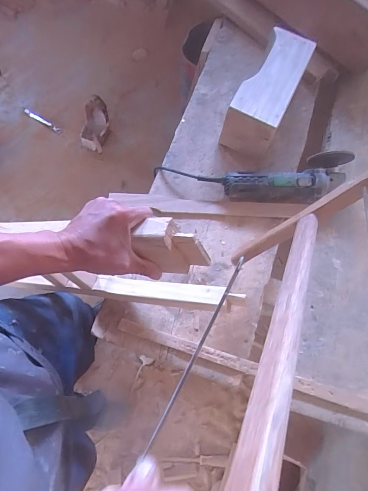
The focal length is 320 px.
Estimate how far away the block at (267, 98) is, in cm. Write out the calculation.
Edge pixels: (294, 33), (237, 151)
True size ≈ 30.8 cm
Apparent size = √((294 - 237)² + (151 - 33)²) = 131 px
Distance = focal length × true size / apparent size = 320 × 30.8 / 131 = 75.2 cm
